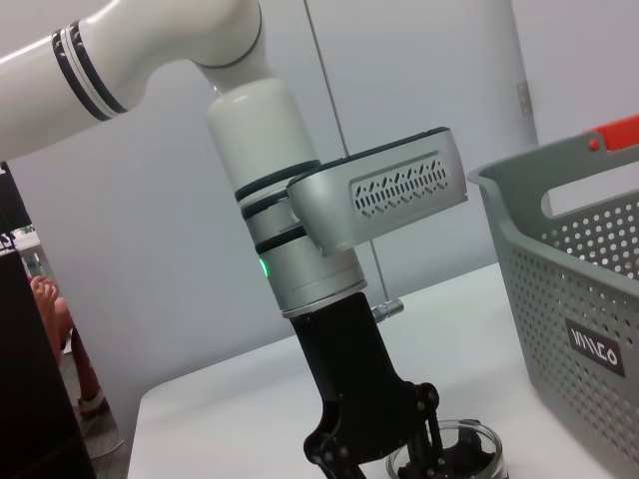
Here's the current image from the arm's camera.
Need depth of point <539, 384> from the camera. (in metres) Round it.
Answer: 0.49 metres
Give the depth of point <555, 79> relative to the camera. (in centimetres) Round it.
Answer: 76 centimetres
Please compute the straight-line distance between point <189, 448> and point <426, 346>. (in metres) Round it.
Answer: 0.27 metres
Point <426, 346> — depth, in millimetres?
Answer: 662 millimetres
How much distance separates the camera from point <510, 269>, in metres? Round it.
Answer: 0.47 metres
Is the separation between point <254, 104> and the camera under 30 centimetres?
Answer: no
